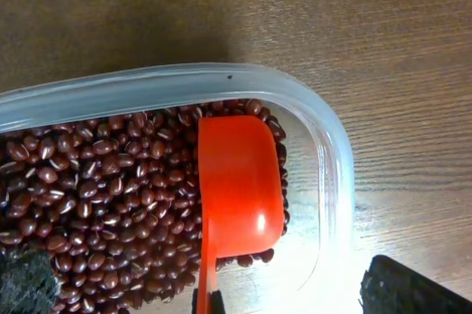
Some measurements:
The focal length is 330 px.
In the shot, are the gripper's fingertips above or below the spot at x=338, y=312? In the shot, the gripper's fingertips are above the spot at x=338, y=312.
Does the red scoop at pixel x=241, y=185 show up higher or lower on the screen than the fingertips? In the photo, the red scoop at pixel x=241, y=185 appears higher than the fingertips.
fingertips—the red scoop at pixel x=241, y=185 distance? Something like 3.8 centimeters.
